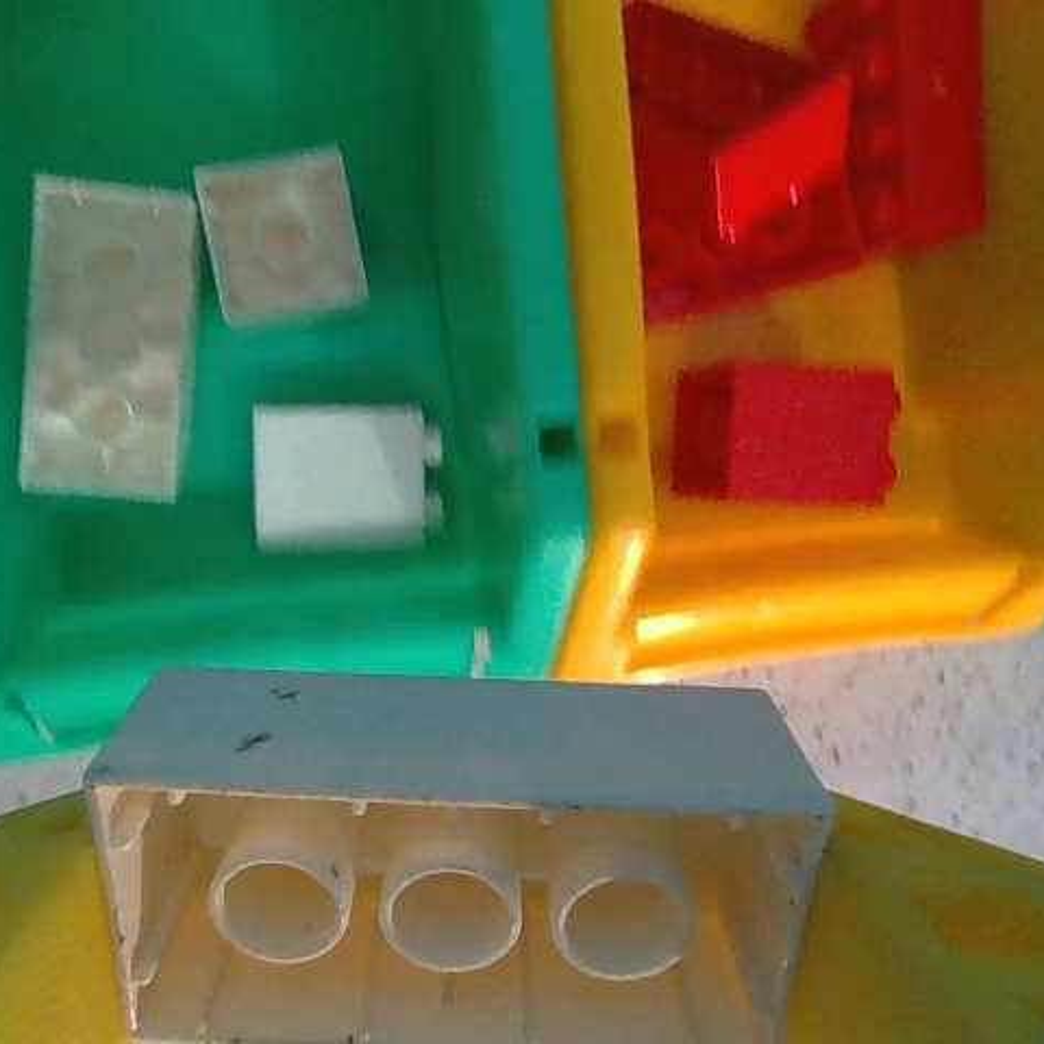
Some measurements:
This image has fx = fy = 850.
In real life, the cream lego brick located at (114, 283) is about six centimetres long.
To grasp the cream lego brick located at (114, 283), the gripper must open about three centimetres.
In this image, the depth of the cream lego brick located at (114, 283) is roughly eighteen centimetres.
